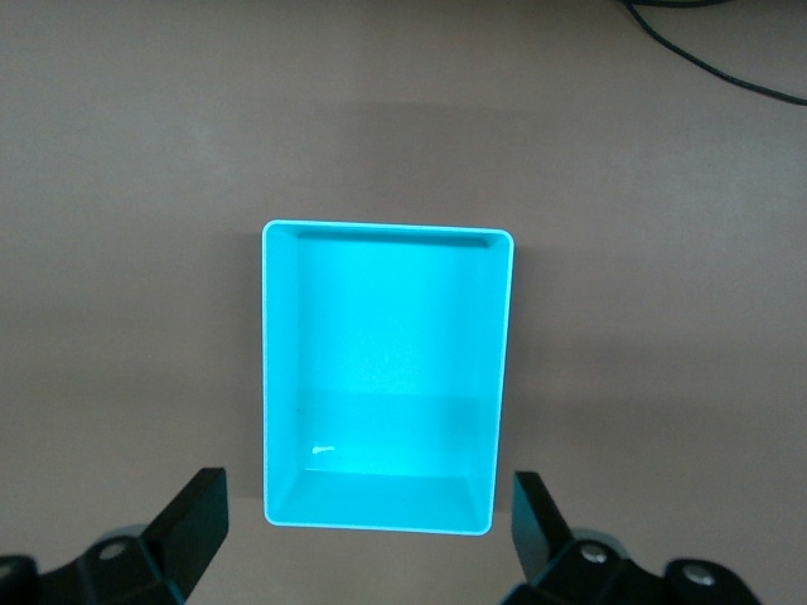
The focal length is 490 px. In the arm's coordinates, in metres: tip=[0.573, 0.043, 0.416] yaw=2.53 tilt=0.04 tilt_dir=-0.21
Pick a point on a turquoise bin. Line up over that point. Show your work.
Turquoise bin: at (385, 315)
Going straight down, the gripper lands at: (406, 311)
Gap right in the image ≈ -0.024 m
Gap up in the image ≈ -0.004 m
Image right, in the arm's axes = (cos(yaw), sin(yaw)) = (cos(2.53), sin(2.53)) = (-0.819, 0.574)
Image up, in the arm's axes = (-sin(yaw), cos(yaw)) = (-0.574, -0.819)
Move = gap right × image right + gap up × image up = -0.024 × (-0.819, 0.574) + (-0.004) × (-0.574, -0.819) = (0.022, -0.011) m
New position = tip + move = (0.573, 0.043) + (0.022, -0.011) = (0.595, 0.032) m
Length of the move = √(0.022² + (-0.011)²) = 0.025 m
Lined up already (within 0.02 m)? 0.025 ≥ 0.02, so no
